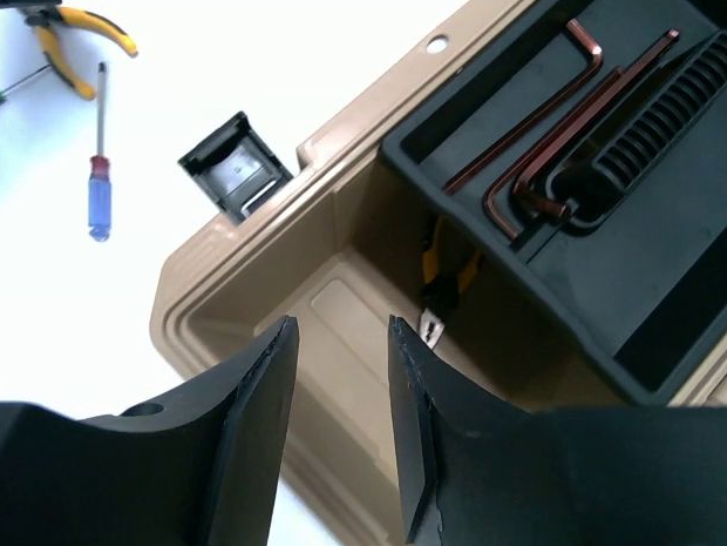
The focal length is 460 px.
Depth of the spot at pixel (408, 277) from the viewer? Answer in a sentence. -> The scene depth at the spot at pixel (408, 277) is 0.41 metres.
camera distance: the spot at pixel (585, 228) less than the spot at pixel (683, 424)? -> No
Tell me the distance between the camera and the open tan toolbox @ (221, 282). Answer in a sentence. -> From the viewpoint of this photo, the open tan toolbox @ (221, 282) is 0.24 metres away.
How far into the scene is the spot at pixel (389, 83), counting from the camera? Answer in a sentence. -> The estimated depth of the spot at pixel (389, 83) from the camera is 0.25 metres.
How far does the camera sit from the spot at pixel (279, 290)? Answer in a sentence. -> The camera is separated from the spot at pixel (279, 290) by 0.35 metres.
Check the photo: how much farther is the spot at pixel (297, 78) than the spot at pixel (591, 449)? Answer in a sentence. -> Measured from the camera, the spot at pixel (297, 78) sits behind the spot at pixel (591, 449) by 0.41 metres.
